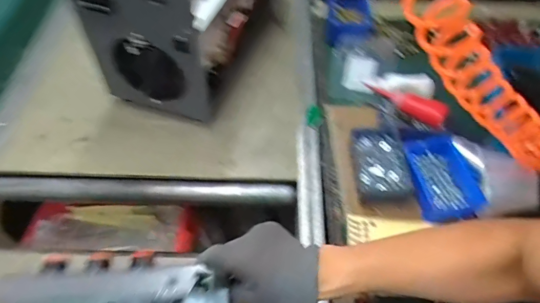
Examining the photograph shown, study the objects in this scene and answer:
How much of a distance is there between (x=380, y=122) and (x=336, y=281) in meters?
0.469

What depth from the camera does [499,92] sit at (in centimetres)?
55.4

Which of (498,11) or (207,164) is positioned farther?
(498,11)

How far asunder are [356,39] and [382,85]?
0.161 m

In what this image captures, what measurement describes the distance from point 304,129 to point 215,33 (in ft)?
0.887

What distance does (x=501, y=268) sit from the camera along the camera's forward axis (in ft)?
1.183

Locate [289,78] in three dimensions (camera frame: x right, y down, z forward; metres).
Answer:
(0.046, -0.176, 0.961)

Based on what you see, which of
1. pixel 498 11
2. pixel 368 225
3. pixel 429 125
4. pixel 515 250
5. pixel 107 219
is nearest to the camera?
pixel 515 250

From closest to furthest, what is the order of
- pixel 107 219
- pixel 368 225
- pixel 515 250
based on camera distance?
pixel 515 250 < pixel 368 225 < pixel 107 219

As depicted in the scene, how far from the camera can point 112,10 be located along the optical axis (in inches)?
25.24

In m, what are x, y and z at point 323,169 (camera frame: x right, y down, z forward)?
(0.106, 0.035, 0.786)

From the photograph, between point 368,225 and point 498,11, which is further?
point 498,11

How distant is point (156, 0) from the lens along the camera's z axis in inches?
23.81

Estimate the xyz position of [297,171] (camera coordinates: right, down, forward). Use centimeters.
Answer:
(5.5, 4.0, 78.7)

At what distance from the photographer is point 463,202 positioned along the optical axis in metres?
0.702

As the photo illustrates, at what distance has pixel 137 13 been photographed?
2.080ft

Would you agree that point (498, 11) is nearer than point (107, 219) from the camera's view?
No

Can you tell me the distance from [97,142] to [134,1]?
1.237ft

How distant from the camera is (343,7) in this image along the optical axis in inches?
40.40

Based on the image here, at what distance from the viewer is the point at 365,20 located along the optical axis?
3.423ft

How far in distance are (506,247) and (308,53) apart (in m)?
0.728

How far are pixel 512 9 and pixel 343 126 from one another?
2.396ft

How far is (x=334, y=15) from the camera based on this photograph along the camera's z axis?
104.3cm
